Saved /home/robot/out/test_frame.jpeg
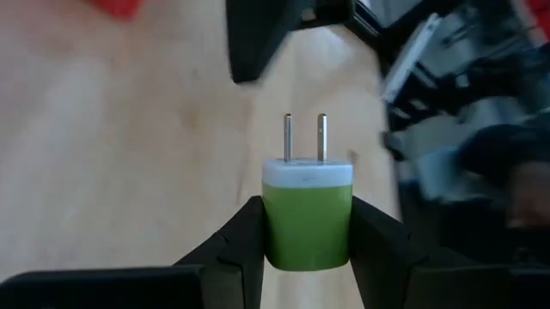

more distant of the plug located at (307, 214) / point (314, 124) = point (314, 124)
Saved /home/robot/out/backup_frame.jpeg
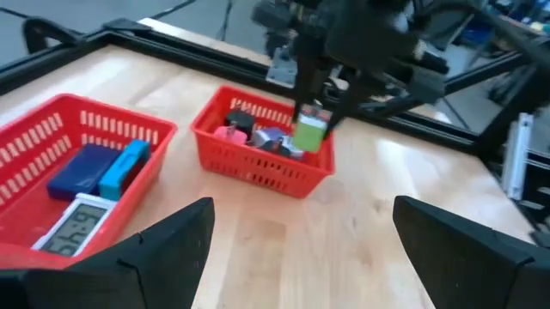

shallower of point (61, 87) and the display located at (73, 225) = the display located at (73, 225)
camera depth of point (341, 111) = 26.7 cm
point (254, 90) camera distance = 48.9 cm
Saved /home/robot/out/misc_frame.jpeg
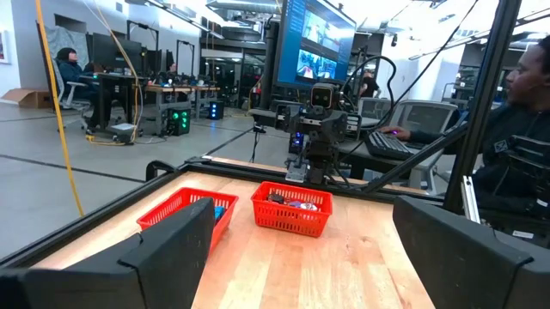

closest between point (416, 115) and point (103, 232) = point (103, 232)
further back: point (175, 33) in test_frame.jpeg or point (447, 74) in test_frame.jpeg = point (447, 74) in test_frame.jpeg
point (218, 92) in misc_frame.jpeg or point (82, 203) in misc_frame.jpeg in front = point (82, 203) in misc_frame.jpeg
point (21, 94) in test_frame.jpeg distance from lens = 16.2 cm
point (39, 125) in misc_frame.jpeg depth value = 429.4 cm
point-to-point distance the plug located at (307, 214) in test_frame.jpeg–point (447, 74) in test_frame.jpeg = 68.3 cm
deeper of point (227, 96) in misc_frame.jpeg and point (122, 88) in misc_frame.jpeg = point (227, 96) in misc_frame.jpeg
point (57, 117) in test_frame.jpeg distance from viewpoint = 16.9 cm
